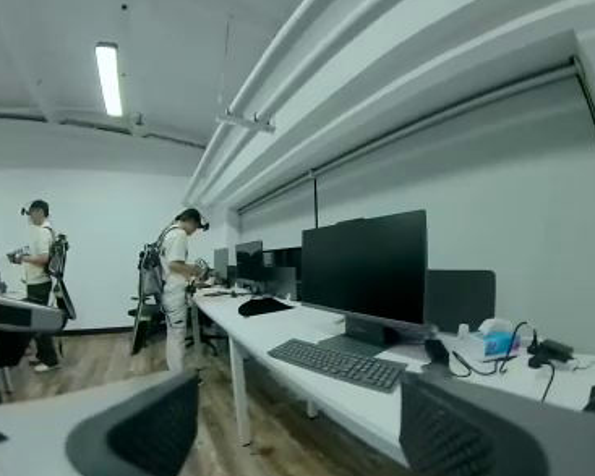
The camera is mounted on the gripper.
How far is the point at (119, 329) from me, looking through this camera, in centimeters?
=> About 311.9 centimeters from the camera.
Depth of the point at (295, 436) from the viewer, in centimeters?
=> About 122.4 centimeters from the camera.
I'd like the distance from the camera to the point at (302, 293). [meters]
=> Roughly 1.015 meters.
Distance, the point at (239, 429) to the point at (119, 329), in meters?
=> Around 3.124 meters.
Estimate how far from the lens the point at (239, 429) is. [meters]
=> Looks like 1.155 meters.
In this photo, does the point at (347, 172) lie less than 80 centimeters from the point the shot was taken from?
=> no
